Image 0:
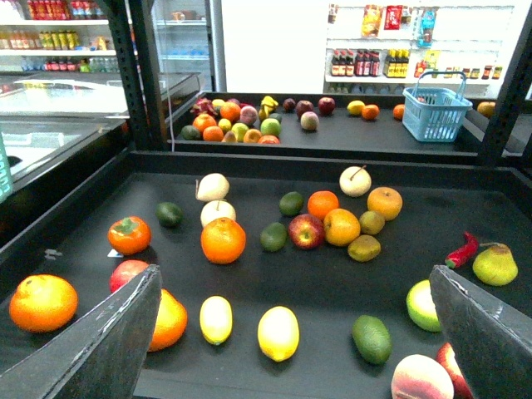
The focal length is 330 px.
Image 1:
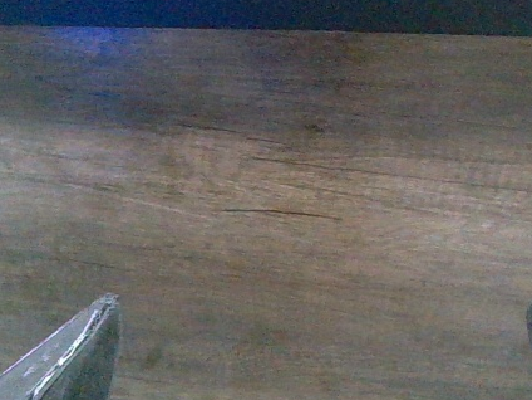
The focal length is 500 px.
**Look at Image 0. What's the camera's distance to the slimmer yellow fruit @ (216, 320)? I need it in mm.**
541 mm

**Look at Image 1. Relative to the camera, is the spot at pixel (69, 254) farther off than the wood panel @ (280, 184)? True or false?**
True

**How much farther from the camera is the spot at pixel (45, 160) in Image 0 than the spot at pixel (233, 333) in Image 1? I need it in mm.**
412 mm

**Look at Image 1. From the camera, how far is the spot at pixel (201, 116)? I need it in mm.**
320 mm

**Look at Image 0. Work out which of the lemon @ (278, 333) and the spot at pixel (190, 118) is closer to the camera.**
The lemon @ (278, 333)

